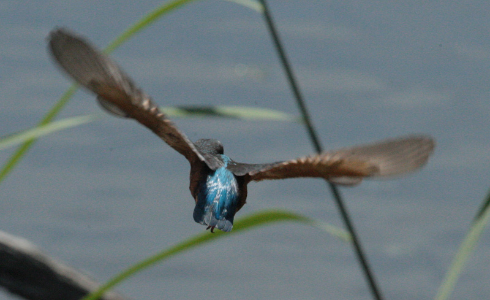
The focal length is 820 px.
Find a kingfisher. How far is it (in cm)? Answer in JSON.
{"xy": [211, 157], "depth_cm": 50.9}
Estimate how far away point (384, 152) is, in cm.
45.5
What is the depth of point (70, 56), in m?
0.48
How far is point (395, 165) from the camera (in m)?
0.45
